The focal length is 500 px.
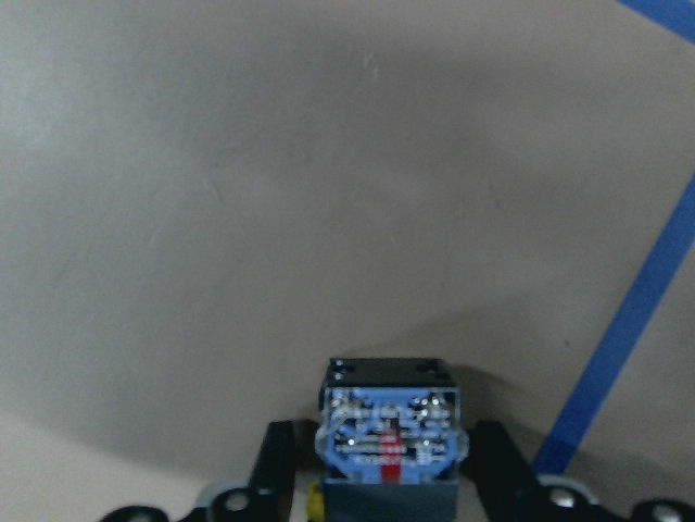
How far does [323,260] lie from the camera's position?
149 millimetres

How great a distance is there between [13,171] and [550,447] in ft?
0.589

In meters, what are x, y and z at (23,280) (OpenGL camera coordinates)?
(-0.098, -0.006, -0.149)

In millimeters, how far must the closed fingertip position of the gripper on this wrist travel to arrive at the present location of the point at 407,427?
42

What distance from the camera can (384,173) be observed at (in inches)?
5.79

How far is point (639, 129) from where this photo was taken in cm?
14.6

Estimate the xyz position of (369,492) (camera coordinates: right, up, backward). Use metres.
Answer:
(0.004, -0.057, -0.123)

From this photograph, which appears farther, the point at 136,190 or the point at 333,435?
the point at 136,190

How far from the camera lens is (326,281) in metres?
0.149

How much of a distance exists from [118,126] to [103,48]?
2.2cm

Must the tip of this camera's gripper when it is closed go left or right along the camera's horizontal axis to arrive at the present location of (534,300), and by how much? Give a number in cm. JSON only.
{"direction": "right", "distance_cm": 4.3}

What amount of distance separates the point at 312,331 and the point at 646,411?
10.5 cm

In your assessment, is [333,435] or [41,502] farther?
[41,502]

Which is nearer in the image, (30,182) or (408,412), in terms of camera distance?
(408,412)

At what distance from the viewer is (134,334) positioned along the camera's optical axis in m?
0.150

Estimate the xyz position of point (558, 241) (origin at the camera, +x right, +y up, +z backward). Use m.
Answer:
(0.061, 0.005, -0.149)

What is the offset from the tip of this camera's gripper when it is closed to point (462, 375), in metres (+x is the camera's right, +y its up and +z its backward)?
(0.021, 0.024, 0.009)

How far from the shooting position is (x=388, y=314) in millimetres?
150

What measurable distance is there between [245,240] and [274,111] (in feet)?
0.126

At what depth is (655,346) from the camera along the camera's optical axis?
15.1 cm

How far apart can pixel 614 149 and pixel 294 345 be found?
0.362 ft

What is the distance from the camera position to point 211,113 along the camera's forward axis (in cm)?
14.5

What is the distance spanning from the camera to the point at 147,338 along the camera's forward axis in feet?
0.493

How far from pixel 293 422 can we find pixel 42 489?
0.265ft
